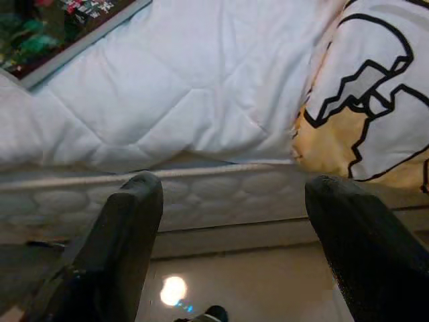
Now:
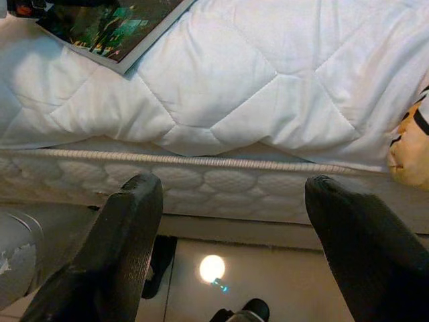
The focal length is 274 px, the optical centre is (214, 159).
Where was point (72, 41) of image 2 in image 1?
out of view
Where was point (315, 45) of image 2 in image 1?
[220, 62]
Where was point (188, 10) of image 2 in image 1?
[104, 37]
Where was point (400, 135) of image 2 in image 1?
[297, 131]
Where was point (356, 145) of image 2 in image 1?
[266, 143]
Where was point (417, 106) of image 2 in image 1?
[305, 107]
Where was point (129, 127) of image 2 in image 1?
[54, 151]
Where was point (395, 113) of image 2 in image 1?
[291, 113]
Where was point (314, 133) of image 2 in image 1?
[230, 137]
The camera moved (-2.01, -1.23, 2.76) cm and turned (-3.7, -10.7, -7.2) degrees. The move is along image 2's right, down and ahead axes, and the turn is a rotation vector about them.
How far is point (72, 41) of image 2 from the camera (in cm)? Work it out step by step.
In image 1: out of view, so can't triangulate
Estimated depth ≈ 29.7 cm
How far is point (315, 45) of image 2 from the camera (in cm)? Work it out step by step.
In image 1: (220, 62)
Lens distortion: small
Without the rotation = (220, 62) rotated by (3.7, 10.7, 7.2) degrees = (287, 44)
Parallax in x = 287 − 315 = -28 px
Pixels from centre = 287 − 214 = 73 px
Depth = (focal length × move right − pixels from centre × move ahead) / parallax = (274 × (-2.01) − 73 × 2.76) / (-28) = (-550.74 − 201.48) / (-28) = -752.22 / (-28) = 26.9 cm
